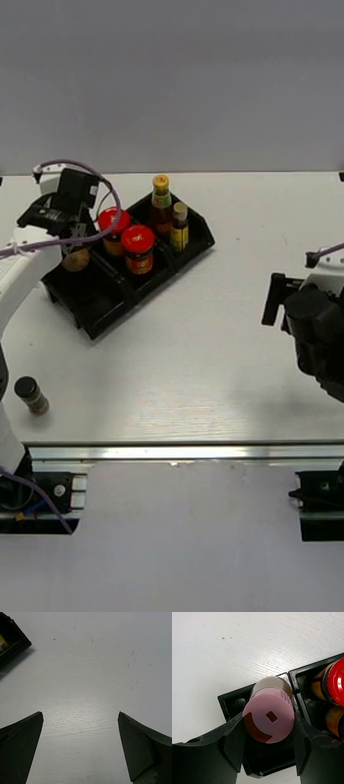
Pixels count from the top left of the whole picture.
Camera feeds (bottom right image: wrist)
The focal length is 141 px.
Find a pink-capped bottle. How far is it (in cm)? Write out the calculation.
Position in the image: (268, 717)
Edges: (243, 709), (292, 709)
Apparent size = 292 - 243 = 49 px
Real size ≈ 4.3 cm
Distance = focal length · real size / apparent size = 141 · 4.3 / 49 = 12.4 cm
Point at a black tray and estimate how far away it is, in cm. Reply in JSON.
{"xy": [231, 706], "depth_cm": 24.1}
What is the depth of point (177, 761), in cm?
4.2
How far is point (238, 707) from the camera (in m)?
0.27
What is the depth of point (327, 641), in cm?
29.8
